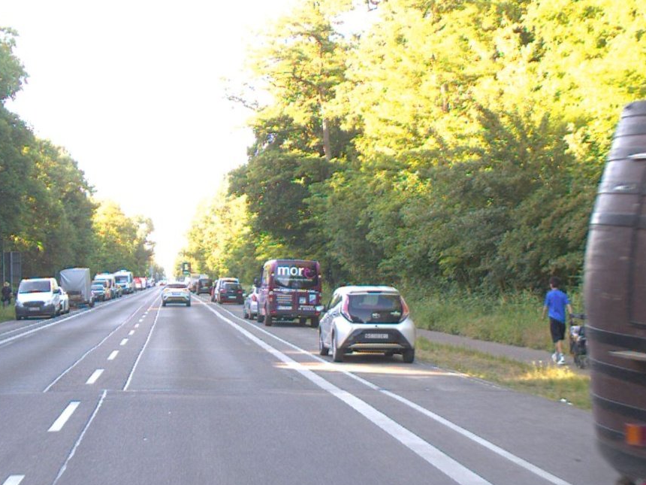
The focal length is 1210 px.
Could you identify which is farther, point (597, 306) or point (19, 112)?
point (19, 112)

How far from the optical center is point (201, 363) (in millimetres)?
22904

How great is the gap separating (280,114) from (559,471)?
70.1m

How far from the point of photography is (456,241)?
41393 millimetres

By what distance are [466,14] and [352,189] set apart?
14805 mm

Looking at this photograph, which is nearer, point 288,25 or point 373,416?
point 373,416

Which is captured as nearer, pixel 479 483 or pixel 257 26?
pixel 479 483

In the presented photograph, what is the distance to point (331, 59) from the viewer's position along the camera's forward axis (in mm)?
75604

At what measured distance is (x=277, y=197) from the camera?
7842 cm

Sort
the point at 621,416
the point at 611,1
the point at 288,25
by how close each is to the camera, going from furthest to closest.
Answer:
the point at 288,25 > the point at 611,1 > the point at 621,416

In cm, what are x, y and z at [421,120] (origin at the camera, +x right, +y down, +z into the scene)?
(381, -455, 4845)

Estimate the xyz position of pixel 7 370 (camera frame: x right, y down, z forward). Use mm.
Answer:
(-5810, 2242, 21859)

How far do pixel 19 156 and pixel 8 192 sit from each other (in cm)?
237

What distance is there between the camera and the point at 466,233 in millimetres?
39371

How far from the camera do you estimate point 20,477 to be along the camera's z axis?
30.6 feet

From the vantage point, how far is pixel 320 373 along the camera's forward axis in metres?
20.6

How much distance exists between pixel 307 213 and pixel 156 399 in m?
63.5

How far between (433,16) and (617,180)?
162 feet

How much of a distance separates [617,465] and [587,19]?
37.1m

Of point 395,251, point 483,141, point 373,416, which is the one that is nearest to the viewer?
point 373,416

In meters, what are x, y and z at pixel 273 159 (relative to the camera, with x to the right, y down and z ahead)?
(-3.30, -5.20, 79.33)

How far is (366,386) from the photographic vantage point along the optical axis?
18.3m

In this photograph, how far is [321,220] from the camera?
68.2 m
